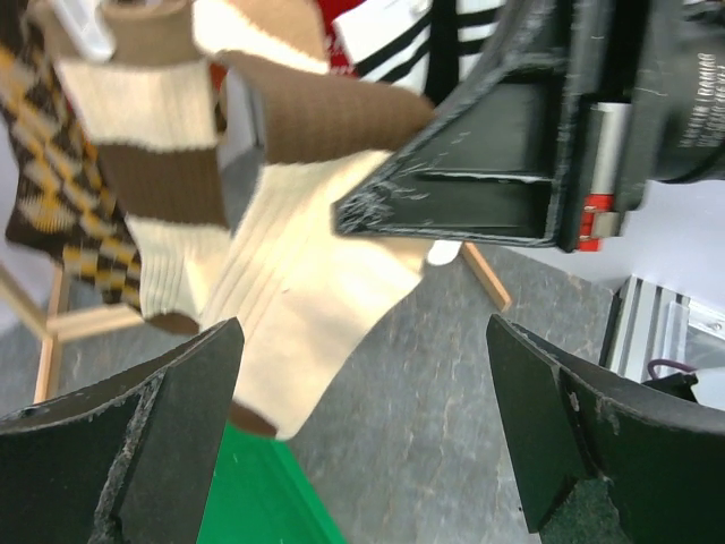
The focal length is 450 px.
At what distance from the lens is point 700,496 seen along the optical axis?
2.19 inches

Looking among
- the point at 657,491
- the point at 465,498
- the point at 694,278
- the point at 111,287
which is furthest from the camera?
the point at 694,278

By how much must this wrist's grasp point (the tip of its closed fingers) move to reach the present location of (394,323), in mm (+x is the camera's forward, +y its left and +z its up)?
(475, -38, -51)

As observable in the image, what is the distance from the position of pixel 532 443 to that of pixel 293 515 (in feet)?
1.38

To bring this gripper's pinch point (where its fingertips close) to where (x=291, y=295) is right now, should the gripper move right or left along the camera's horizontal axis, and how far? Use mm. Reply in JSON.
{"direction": "left", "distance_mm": 29}

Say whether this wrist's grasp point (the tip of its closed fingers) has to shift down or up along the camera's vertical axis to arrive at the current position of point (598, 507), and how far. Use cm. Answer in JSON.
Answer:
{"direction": "down", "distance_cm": 2.3}

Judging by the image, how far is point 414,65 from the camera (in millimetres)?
287

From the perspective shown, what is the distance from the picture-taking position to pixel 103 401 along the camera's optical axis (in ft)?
0.26

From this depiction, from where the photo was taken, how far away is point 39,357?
0.56m

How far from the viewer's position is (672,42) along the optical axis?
0.435ft

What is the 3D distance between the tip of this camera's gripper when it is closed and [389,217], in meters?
0.05

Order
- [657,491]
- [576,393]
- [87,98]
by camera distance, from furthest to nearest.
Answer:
[87,98]
[576,393]
[657,491]

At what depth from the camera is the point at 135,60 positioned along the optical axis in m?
0.21

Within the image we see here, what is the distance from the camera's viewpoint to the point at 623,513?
71 mm

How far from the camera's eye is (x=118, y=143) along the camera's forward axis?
0.24 m

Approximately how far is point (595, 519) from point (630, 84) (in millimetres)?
130

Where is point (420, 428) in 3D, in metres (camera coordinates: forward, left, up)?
(0.528, -0.062, -0.185)

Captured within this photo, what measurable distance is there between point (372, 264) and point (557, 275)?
60.4 centimetres

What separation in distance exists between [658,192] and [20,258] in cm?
86.9

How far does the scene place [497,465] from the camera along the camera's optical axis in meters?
0.51

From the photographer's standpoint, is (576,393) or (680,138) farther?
(680,138)

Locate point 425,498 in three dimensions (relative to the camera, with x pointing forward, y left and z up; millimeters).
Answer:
(478, -61, -243)

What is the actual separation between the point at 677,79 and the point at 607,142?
3.1 cm

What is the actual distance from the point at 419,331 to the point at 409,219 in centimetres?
46.1

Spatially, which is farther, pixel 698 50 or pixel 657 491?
pixel 698 50

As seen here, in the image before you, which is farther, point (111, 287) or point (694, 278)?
point (694, 278)

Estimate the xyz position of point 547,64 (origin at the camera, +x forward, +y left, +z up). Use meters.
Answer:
(0.147, -0.060, 0.070)
